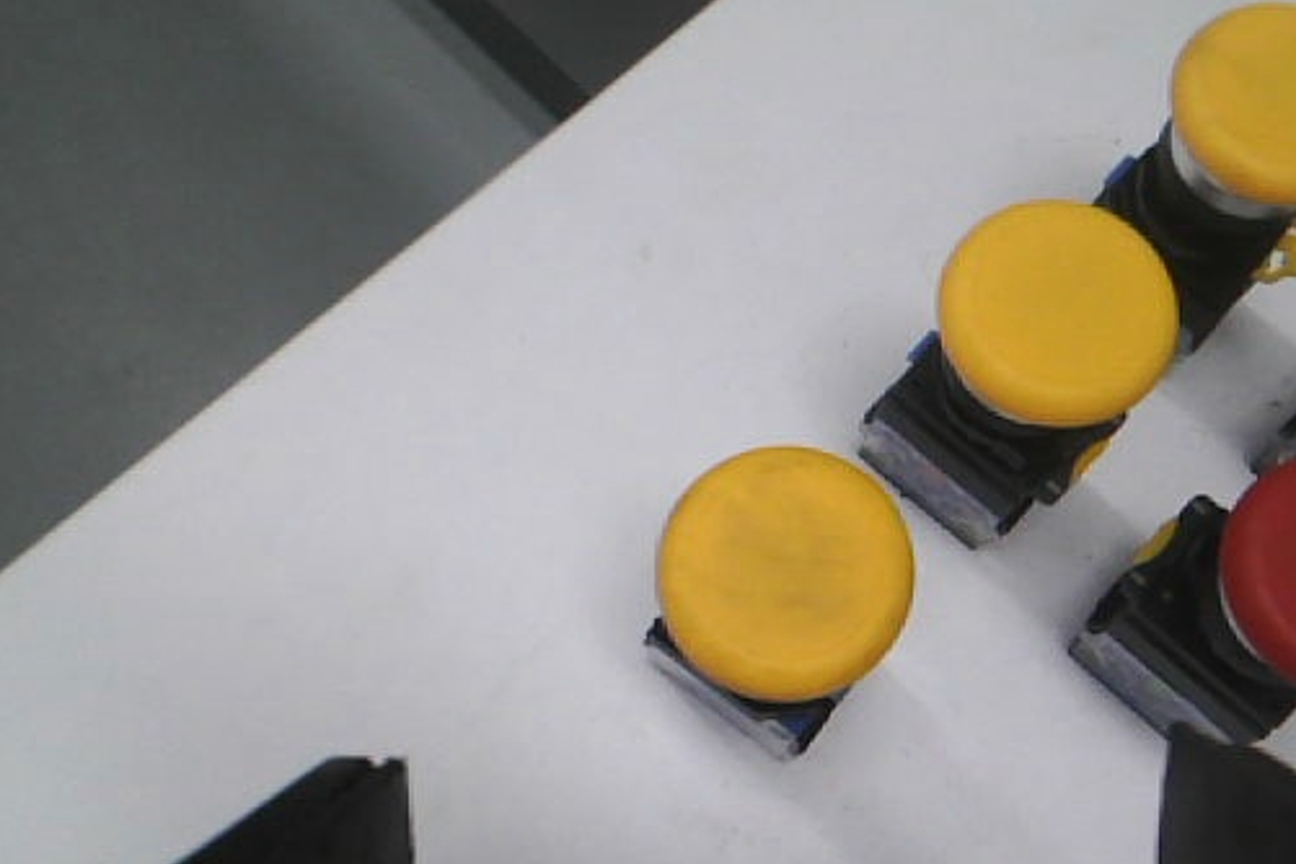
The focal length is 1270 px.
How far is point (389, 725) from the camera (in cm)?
24.5
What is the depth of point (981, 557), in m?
0.26
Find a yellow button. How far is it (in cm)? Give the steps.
Position in the image: (785, 565)
Edge pixels: (658, 574), (911, 574)
Span in pixels = 911 - 658 = 253 px
True span ≈ 3.7 cm
Depth = focal length × true span / span in pixels = 1270 × 3.7 / 253 = 18.6 cm
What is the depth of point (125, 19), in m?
1.14
